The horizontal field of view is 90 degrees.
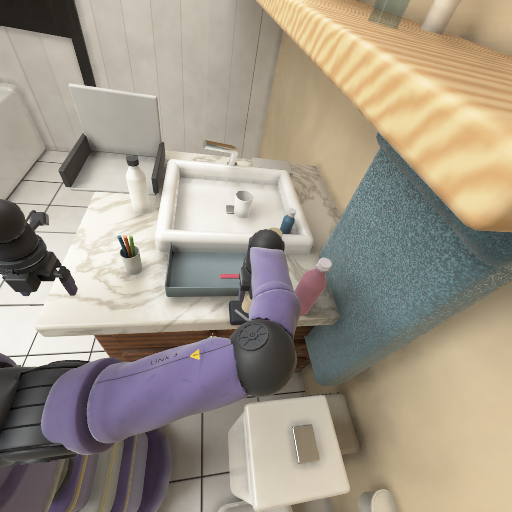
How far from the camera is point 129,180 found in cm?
81.5

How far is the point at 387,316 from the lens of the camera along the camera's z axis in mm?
592

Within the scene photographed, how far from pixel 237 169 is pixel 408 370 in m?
0.96

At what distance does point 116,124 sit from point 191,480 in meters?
1.56

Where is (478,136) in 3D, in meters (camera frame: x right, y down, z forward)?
(0.124, -0.067, 0.142)

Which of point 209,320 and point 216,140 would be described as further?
point 216,140

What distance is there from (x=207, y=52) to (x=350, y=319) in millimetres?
2344

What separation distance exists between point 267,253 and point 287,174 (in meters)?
0.83

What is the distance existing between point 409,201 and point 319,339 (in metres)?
0.57

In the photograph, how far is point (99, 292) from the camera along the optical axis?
69.6 centimetres

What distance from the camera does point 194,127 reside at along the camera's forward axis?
2.48 metres

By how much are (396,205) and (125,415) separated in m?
0.61

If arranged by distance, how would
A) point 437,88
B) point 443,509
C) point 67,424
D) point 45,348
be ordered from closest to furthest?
point 437,88 < point 67,424 < point 443,509 < point 45,348

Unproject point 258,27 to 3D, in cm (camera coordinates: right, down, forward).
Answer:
(1.9, -177.3, 196.8)

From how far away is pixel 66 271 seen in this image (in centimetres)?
46.6

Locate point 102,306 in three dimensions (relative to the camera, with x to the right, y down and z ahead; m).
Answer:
(-0.407, 0.134, 0.673)

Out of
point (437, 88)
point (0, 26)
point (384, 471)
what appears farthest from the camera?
point (0, 26)

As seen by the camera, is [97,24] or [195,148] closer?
[97,24]

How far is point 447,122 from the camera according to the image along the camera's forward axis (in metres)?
0.16

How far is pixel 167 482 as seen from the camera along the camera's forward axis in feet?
3.42

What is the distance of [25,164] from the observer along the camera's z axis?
2176mm

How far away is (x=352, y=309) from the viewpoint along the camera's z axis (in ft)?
2.38

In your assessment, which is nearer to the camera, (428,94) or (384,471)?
(428,94)
